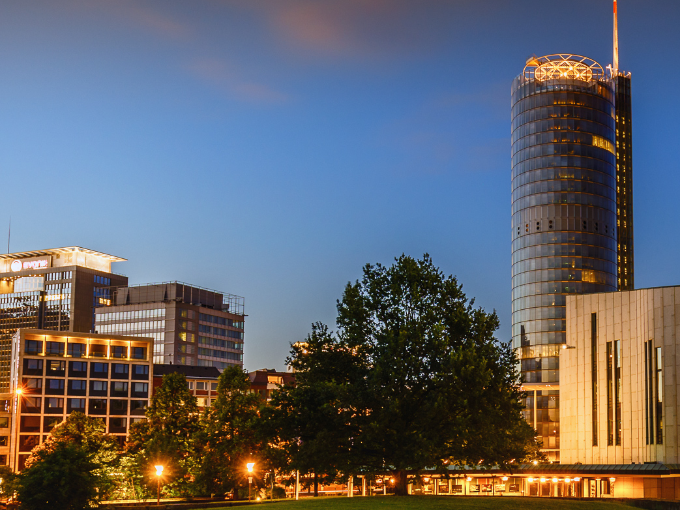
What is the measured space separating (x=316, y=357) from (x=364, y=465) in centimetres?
753

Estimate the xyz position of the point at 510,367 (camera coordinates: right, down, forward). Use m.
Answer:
(11.10, 7.29, 61.59)

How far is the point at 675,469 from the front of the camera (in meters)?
76.5

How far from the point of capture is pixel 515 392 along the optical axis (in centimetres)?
6116

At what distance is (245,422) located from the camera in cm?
8109

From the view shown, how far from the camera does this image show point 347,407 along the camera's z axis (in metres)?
59.7

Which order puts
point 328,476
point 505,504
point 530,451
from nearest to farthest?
point 505,504
point 328,476
point 530,451

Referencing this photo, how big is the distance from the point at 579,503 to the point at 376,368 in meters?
14.3

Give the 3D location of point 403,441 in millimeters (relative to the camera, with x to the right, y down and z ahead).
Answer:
(3790, 11018, 56864)

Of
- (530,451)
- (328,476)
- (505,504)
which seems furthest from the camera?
(530,451)

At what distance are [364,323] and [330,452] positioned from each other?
8395mm

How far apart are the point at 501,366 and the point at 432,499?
10913mm

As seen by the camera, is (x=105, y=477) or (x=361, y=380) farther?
(x=105, y=477)

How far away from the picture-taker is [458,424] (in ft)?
186

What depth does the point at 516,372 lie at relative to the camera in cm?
6310

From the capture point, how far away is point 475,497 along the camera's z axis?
5601cm

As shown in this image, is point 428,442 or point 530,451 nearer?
point 428,442

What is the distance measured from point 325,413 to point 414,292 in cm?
944

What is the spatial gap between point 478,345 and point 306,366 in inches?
443

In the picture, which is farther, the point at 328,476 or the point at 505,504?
the point at 328,476

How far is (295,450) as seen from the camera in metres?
60.7

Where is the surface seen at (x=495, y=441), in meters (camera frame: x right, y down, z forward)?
(9.60, 11.43, 58.57)

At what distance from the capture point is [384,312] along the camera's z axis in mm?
61431
